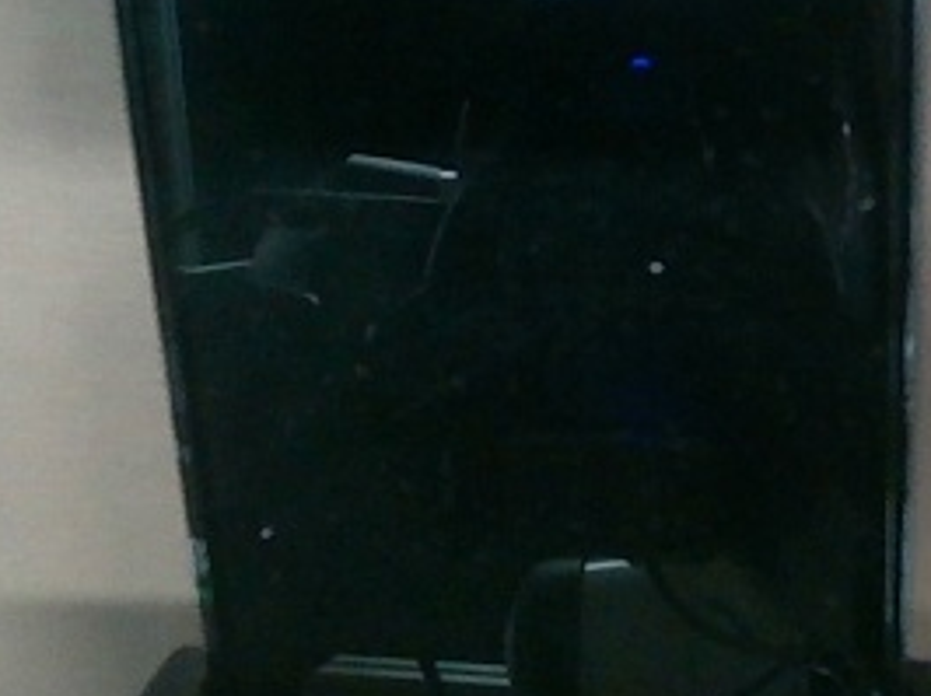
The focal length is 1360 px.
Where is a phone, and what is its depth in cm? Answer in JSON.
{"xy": [526, 110], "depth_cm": 11.9}
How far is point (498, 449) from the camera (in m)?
0.128
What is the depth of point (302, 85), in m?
0.119
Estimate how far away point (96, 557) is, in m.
0.150
